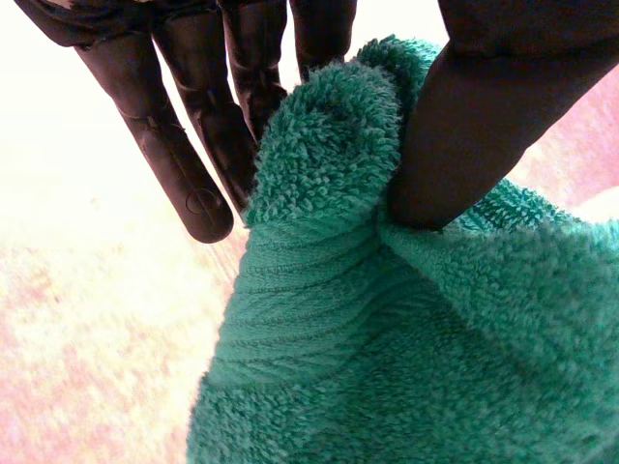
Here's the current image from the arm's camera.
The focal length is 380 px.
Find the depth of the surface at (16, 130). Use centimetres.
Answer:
I'd say 57.0 cm.
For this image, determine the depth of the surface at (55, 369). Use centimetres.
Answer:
Estimated at 55.1 cm.
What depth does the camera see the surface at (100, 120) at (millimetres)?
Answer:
614 mm, roughly.
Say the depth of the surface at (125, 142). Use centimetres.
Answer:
Somewhere near 62.5 cm.
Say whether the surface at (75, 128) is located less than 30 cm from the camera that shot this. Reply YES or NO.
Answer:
NO.
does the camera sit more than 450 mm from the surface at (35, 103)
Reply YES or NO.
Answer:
YES.
